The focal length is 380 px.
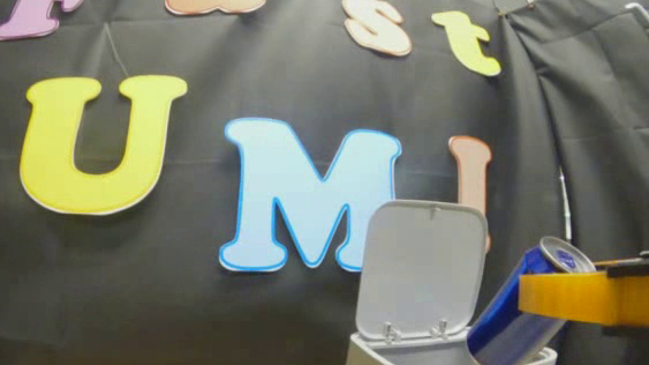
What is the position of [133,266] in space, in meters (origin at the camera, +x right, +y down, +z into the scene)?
(-0.366, 0.180, 0.622)

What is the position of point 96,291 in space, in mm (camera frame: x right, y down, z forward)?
(-436, 235, 582)

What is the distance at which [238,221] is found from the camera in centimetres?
71.6

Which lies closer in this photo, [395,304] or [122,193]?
[395,304]

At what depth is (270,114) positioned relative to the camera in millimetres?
808

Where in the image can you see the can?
[503, 333]

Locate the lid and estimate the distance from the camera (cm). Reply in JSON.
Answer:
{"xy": [421, 272], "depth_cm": 53.0}

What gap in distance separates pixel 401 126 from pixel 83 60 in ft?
2.634

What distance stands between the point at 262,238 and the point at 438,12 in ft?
3.578

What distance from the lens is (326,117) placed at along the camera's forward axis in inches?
33.78

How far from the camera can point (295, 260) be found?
73.9cm

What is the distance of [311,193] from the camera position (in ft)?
2.540

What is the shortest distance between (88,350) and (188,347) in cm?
21.2

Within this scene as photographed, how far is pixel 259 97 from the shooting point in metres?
0.812

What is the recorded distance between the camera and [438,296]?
534 mm

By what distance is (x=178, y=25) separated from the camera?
806 millimetres

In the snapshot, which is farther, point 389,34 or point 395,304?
point 389,34

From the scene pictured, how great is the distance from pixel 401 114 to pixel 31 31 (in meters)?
1.012

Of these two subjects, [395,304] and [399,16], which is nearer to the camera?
[395,304]
